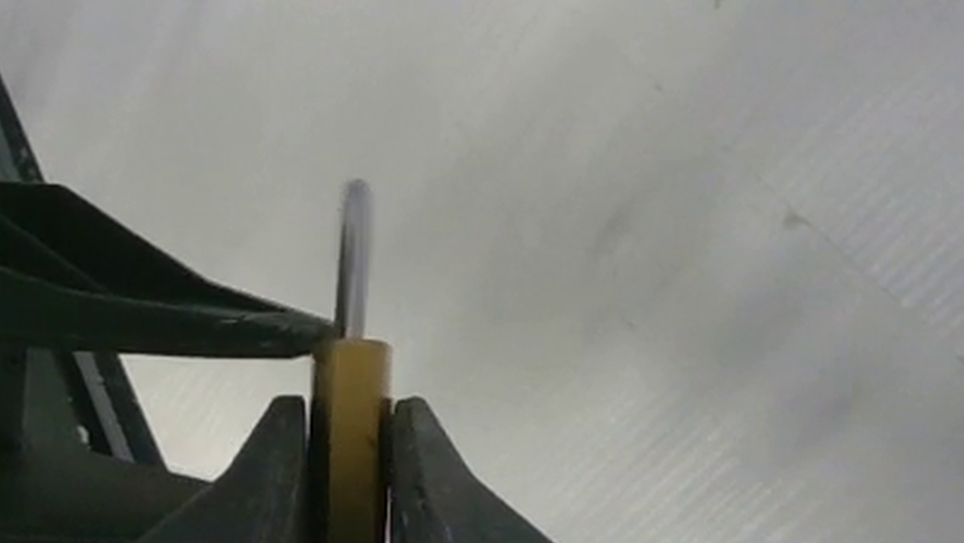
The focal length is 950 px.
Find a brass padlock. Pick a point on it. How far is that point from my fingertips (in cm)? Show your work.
Where the fingertips would meet: pixel (353, 418), depth ≈ 14.9 cm
Brass padlock: pixel (349, 410), depth ≈ 13.2 cm
Forward = object depth − fingertip depth = 13.2 − 14.9 = -1.7 cm
Right of the fingertips ≈ 0.0 cm
Down from the fingertips ≈ -0.3 cm
Distance = √(forward² + right² + down²) = √((-1.7)² + 0.0² + (-0.3)²) = 1.7 cm
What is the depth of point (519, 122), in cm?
27.6
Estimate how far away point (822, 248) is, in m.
0.210
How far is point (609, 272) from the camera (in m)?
0.250
